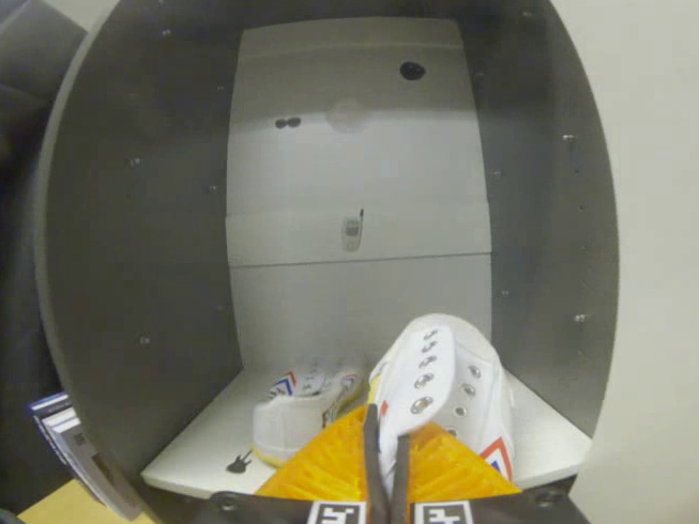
Estimate the camera's range to the spot at pixel column 328, row 119. -> ~430 mm
Is the spot at pixel column 126, row 215 less than 500 mm out from the lens? -> Yep
i need the depth for the spot at pixel column 270, row 101 -> ~430 mm
Is the spot at pixel column 472, row 218 farther from the camera than the white cabinet shelf at column 200, row 452, or is it the other way around? -> The spot at pixel column 472, row 218
Are the camera and the spot at pixel column 430, row 116 separated by more than 300 mm? -> Yep
Quick one: depth of the spot at pixel column 390, row 228? -> ~428 mm
Where along the depth axis is the spot at pixel column 243, row 207, counting from the camera? -> ~432 mm
What distance is there between the spot at pixel column 390, row 228 and the white cabinet shelf at column 200, row 452? -> ~347 mm
